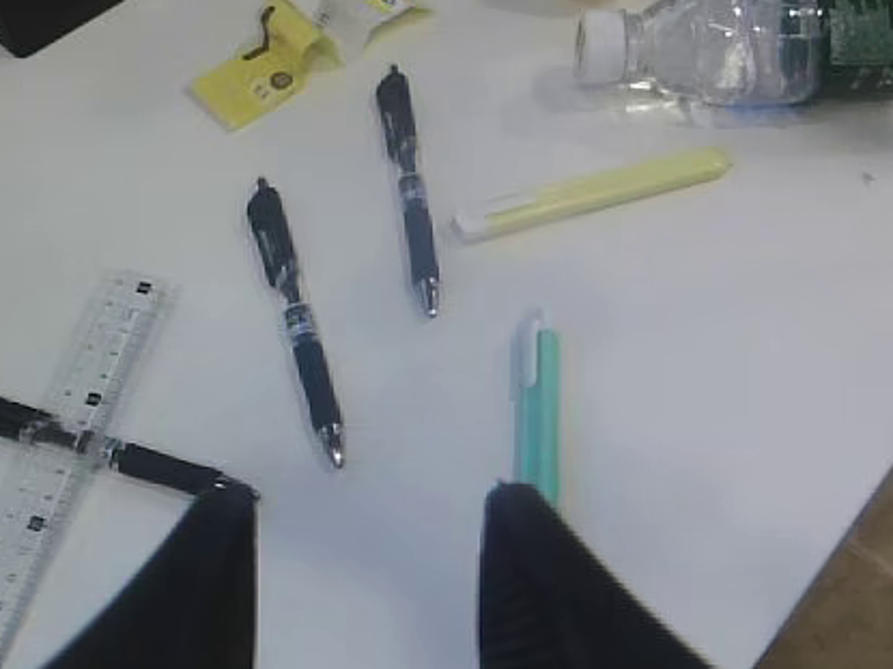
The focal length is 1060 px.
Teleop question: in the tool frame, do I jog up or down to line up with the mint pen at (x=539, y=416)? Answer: down
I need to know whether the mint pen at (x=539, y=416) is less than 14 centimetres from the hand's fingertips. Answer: no
